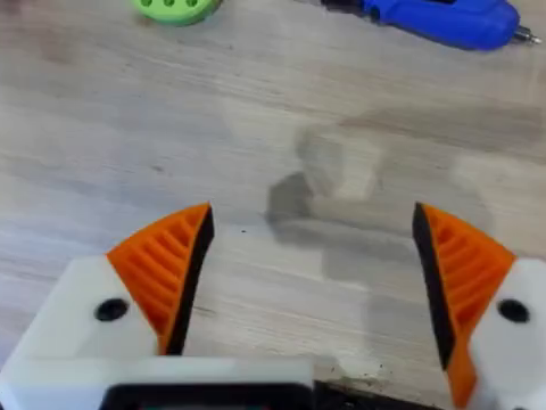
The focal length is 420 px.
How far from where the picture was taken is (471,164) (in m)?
0.350

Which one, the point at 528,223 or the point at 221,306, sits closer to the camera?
the point at 528,223

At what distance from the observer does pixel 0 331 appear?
451 mm

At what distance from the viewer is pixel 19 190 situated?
1.378ft

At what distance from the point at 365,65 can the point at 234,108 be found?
121 millimetres

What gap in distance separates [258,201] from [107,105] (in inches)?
6.42

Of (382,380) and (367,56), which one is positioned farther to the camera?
(382,380)

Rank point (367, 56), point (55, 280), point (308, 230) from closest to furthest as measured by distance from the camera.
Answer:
1. point (367, 56)
2. point (308, 230)
3. point (55, 280)

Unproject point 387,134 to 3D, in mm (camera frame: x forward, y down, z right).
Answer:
(357, -61, 100)

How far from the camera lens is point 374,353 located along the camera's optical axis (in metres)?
0.392

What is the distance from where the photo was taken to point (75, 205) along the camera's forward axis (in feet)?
1.358

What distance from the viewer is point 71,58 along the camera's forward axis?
1.278ft

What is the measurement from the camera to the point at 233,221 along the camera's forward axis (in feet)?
1.286

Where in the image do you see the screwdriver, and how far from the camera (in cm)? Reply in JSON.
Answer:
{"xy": [438, 17], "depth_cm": 29.8}

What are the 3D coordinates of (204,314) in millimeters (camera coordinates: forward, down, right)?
(412, 107, -66)

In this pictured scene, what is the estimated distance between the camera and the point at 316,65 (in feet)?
1.169

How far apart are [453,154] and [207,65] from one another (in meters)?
0.229

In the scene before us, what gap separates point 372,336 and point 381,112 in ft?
0.685
